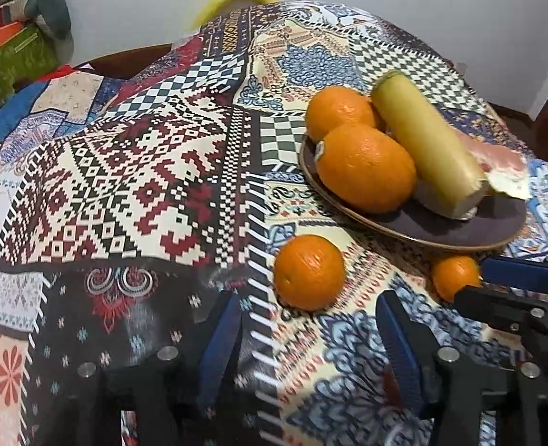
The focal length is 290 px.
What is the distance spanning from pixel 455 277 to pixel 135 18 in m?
1.524

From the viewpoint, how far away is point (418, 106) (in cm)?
16.3

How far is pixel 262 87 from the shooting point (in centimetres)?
32.2

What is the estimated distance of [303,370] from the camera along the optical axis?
5.04 inches

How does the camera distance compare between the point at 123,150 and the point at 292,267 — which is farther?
the point at 123,150

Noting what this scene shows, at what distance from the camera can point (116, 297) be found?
0.133 meters

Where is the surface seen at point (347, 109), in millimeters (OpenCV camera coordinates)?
(51, -81, 194)

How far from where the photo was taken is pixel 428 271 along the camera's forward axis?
16.9 centimetres

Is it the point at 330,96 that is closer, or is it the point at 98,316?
the point at 98,316

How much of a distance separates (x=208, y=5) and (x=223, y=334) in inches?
55.42

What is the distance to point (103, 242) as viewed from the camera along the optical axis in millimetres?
151

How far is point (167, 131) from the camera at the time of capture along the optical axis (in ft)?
0.700

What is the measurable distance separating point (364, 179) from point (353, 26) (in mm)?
448

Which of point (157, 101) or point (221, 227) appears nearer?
point (221, 227)

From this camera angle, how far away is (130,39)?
1.095m

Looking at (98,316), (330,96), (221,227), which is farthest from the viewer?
(330,96)

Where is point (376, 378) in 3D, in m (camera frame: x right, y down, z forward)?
(0.050, 0.079, 0.126)

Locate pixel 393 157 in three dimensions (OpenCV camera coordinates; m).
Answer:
(0.066, -0.037, 0.152)

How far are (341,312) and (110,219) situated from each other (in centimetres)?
14.4

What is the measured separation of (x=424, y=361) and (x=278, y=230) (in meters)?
0.119

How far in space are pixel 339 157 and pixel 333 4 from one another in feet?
1.742

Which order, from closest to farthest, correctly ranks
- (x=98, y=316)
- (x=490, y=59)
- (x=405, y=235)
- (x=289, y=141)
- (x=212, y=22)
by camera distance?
(x=98, y=316) < (x=405, y=235) < (x=289, y=141) < (x=212, y=22) < (x=490, y=59)

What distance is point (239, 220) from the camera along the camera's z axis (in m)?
0.175
